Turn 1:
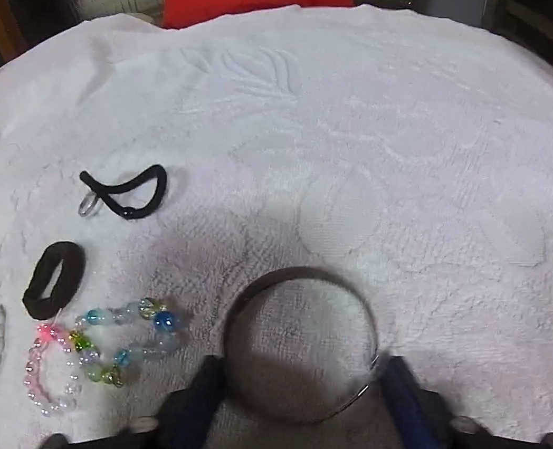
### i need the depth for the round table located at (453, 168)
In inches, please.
6.7

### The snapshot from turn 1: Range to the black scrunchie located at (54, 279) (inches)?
6.3

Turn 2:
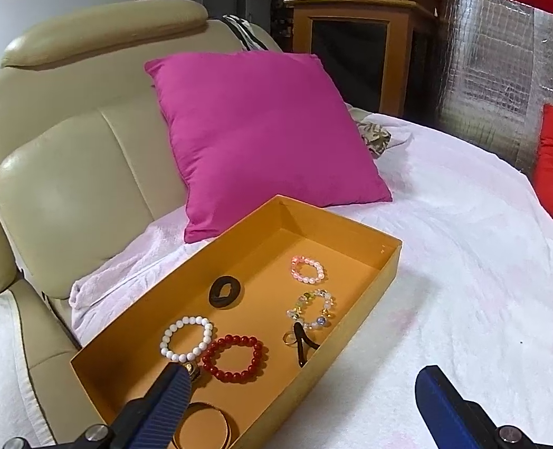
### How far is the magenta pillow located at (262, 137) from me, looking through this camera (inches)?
19.7

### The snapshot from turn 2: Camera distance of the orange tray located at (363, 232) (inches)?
15.9

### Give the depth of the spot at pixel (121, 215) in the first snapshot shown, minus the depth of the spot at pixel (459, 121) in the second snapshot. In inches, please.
-32.1

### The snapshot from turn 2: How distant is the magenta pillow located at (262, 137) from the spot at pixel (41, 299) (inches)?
19.6

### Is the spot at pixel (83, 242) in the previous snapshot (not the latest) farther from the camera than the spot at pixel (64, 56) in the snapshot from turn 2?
no

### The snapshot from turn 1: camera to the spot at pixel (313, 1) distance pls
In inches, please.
21.6

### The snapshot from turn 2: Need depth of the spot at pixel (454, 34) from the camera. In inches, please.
33.2

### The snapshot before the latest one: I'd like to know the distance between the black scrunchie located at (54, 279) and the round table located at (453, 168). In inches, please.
9.7

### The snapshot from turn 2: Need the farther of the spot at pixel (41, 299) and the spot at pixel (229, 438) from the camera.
spot at pixel (41, 299)

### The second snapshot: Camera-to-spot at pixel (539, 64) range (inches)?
27.2

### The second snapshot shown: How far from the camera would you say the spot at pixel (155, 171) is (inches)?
20.9

